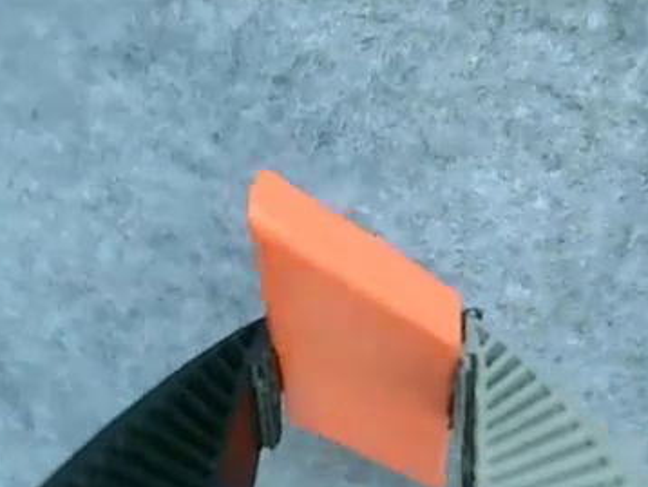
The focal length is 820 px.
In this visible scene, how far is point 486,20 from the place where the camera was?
134 mm

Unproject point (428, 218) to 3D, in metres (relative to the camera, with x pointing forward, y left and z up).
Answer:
(0.149, -0.019, 0.005)

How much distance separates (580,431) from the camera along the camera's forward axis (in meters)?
0.099

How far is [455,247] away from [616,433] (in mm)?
53

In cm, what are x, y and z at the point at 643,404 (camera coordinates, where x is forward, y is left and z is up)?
(16.2, -6.3, -3.2)

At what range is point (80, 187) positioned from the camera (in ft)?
0.490

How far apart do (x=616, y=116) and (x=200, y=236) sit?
0.077 m

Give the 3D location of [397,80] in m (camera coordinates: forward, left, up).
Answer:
(0.139, -0.013, 0.028)

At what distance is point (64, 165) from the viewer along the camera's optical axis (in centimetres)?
14.8

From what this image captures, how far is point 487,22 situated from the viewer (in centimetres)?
13.4

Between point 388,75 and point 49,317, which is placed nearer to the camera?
point 388,75

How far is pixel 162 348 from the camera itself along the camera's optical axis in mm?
162

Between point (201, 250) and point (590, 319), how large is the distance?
75mm

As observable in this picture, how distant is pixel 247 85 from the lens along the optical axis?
0.140m

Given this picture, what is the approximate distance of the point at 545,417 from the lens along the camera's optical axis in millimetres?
102

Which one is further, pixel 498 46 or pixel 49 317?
pixel 49 317

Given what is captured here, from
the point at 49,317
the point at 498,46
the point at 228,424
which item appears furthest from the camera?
the point at 49,317

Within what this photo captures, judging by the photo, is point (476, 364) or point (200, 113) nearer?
point (476, 364)

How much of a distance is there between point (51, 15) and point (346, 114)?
2.05 inches

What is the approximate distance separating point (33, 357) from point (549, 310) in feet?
0.330

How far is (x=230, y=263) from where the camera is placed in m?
0.154

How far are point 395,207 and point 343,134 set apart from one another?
0.017 m

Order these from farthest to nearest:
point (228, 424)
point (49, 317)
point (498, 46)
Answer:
point (49, 317)
point (498, 46)
point (228, 424)
